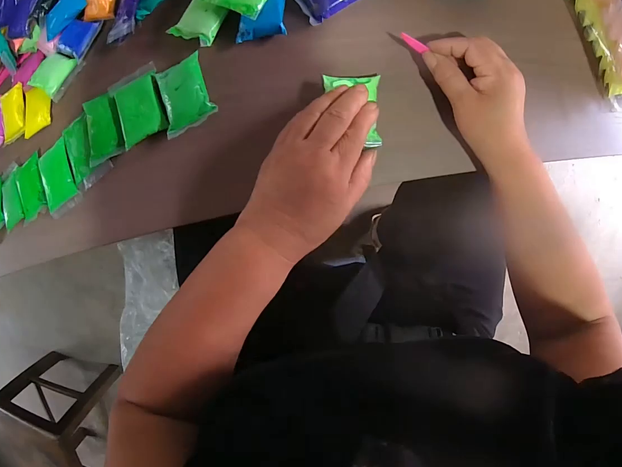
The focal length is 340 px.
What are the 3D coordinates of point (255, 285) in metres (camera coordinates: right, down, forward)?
(-0.046, 0.041, 0.275)

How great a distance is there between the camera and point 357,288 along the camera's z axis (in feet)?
1.024

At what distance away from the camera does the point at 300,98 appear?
0.988 ft

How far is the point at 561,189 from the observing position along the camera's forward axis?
930 millimetres

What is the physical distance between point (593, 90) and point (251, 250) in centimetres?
43.1

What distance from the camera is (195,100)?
0.286 m

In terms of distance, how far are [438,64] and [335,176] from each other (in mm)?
138

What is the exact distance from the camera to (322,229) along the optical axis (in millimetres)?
273

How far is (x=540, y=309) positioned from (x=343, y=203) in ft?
0.686

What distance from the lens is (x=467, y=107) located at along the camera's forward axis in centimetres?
25.0

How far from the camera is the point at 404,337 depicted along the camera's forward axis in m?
0.293

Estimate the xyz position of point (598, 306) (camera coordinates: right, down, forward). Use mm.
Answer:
(259, 69, 229)

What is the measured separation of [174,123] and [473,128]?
0.880 feet

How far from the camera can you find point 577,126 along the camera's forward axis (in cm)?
29.9

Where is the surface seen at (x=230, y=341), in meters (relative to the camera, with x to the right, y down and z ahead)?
(-0.068, 0.085, 0.264)

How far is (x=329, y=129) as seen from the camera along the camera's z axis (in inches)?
9.97
